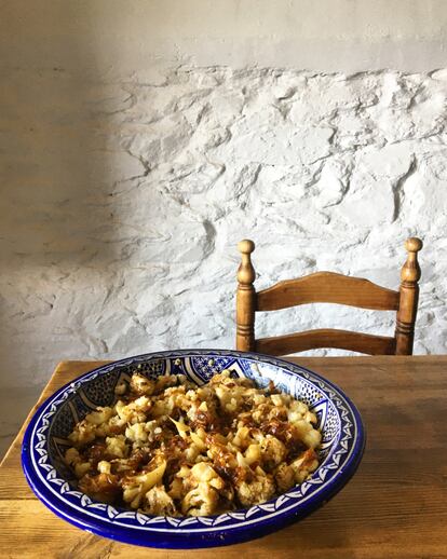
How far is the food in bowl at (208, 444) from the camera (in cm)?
68.3
